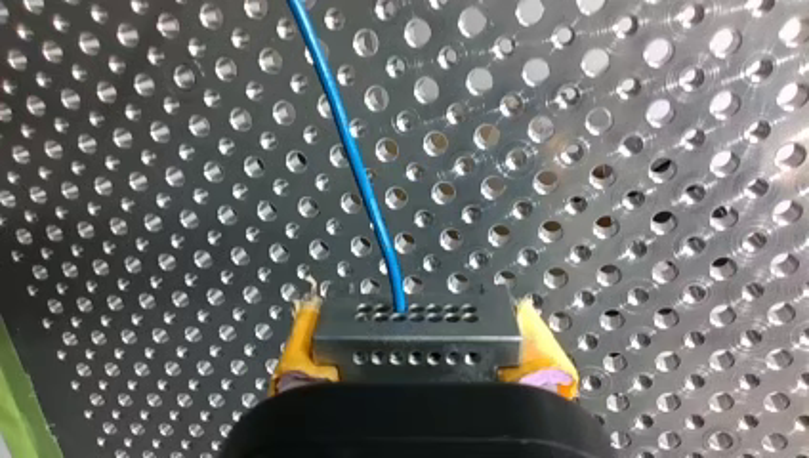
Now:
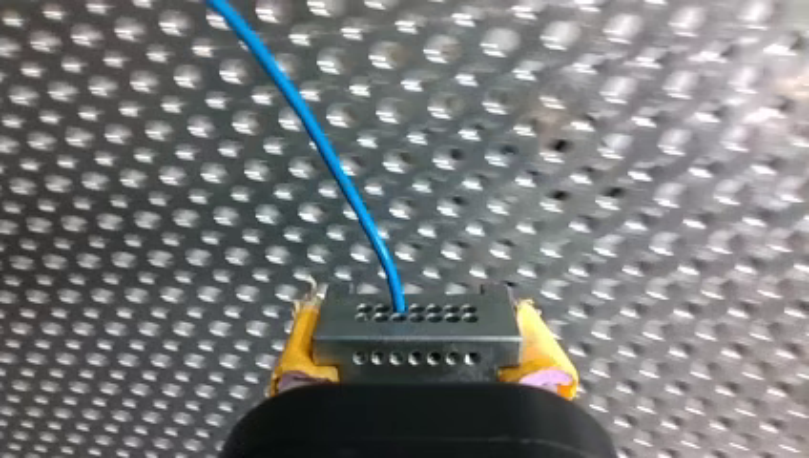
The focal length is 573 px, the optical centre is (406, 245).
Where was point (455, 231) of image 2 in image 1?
[664, 299]
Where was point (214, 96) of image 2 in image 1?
[415, 168]
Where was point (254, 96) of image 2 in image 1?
[457, 167]
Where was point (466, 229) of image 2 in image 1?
[677, 296]
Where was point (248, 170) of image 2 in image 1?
[442, 240]
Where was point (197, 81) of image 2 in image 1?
[399, 154]
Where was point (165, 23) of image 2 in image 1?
[373, 101]
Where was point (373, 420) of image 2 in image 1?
on the gripper
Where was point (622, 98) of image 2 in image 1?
out of view
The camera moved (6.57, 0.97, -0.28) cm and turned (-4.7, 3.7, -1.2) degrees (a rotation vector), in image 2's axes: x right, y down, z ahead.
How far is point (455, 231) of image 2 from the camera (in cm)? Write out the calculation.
Same point in image 1: (664, 299)
Lens distortion: small
Corrected for the turn = (664, 299) rotated by (4.7, -3.7, 1.2) degrees = (619, 256)
Disparity in x = 619 − 455 = 164 px
Pixels from centre = 619 − 406 = 213 px
Depth = (focal length × move right − pixels from centre × move ahead) / disparity = (573 × 6.57 − 213 × (-0.28)) / 164 = (3764.61 − (-59.64)) / 164 = 3824.25 / 164 = 23.3 cm
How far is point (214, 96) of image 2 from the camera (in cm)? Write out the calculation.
Same point in image 1: (415, 168)
Lens distortion: small
Corrected for the turn = (415, 168) rotated by (4.7, -3.7, 1.2) degrees = (380, 119)
Disparity in x = 380 − 214 = 166 px
Pixels from centre = 380 − 406 = -26 px
Depth = (focal length × move right − pixels from centre × move ahead) / disparity = (573 × 6.57 − (-26) × (-0.28)) / 166 = (3764.61 − 7.28) / 166 = 3757.33 / 166 = 22.6 cm
